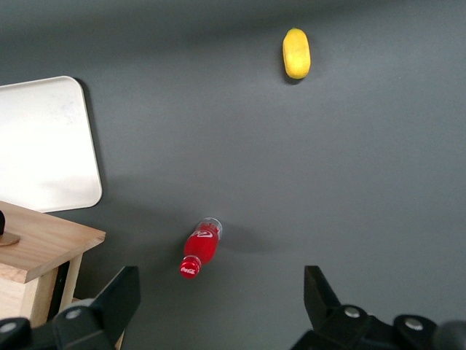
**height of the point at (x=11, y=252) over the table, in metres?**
0.295 m.

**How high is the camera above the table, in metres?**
0.574 m.

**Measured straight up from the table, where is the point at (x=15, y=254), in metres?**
0.297 m.

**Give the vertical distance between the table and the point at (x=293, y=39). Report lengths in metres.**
0.035 m.

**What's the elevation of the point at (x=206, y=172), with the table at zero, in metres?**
0.000 m.

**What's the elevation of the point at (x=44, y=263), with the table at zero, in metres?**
0.300 m.

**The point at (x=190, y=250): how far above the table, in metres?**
0.133 m.

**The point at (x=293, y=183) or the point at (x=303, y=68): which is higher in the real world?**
The point at (x=303, y=68).

